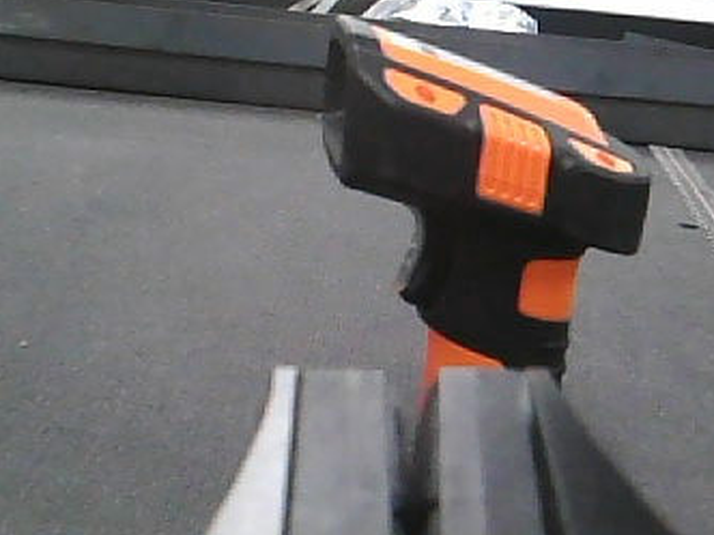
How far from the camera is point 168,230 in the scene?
0.651 meters

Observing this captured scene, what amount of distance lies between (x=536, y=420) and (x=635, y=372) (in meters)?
0.433

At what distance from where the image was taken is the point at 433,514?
9.2cm

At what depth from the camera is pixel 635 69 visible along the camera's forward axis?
889 millimetres

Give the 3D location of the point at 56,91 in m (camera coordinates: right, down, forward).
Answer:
(-0.262, -0.154, 0.930)

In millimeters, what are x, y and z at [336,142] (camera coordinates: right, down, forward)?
(-6, -34, 290)

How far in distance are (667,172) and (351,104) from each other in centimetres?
60.8

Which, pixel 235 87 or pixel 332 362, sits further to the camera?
pixel 235 87

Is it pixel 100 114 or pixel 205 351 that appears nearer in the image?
pixel 205 351

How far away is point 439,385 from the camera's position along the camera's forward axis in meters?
0.113

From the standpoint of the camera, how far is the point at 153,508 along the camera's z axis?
0.399m

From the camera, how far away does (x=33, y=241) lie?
0.620 meters

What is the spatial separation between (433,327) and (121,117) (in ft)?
1.985

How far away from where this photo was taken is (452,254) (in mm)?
315

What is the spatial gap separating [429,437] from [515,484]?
22mm

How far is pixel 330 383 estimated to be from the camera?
0.110m

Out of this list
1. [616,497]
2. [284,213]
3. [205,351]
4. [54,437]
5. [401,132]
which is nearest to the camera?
[616,497]

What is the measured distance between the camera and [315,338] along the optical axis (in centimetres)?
53.0

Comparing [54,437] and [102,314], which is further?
[102,314]

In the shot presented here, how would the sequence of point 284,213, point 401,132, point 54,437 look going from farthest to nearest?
point 284,213, point 54,437, point 401,132

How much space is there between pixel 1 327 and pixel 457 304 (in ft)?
0.924

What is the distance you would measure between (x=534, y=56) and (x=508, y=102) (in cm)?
62.7

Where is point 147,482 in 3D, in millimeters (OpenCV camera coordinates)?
(-78, 80, 414)
